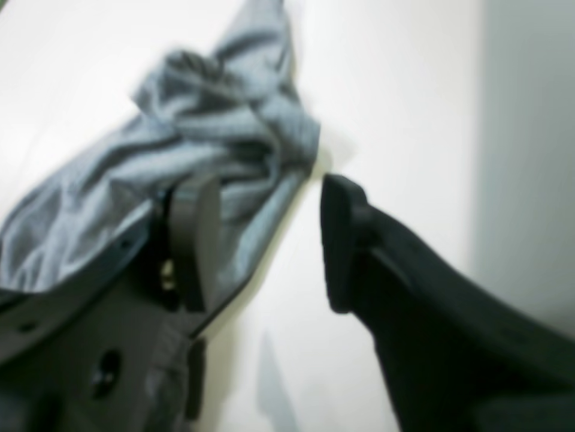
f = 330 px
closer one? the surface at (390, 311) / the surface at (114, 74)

the surface at (390, 311)

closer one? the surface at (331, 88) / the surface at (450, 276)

the surface at (450, 276)

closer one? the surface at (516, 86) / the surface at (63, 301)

the surface at (63, 301)

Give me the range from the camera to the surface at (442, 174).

218 mm

